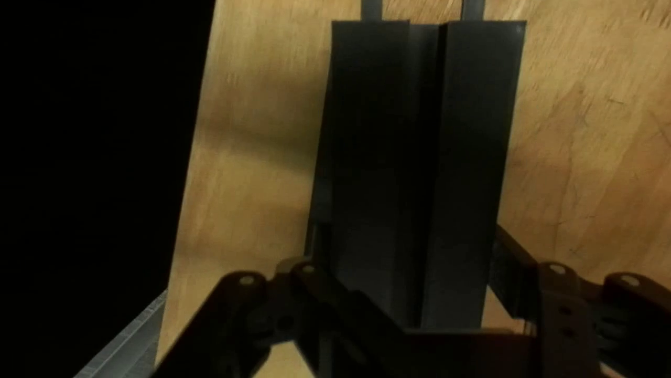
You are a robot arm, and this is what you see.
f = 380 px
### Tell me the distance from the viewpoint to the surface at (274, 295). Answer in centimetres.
11.5 centimetres

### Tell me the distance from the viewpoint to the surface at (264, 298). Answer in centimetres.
11.1 centimetres

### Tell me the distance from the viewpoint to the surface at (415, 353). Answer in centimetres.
7.7 centimetres

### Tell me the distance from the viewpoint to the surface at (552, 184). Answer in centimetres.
20.8 centimetres

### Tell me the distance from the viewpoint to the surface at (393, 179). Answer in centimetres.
14.9 centimetres

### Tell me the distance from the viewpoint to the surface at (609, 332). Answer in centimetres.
11.4 centimetres

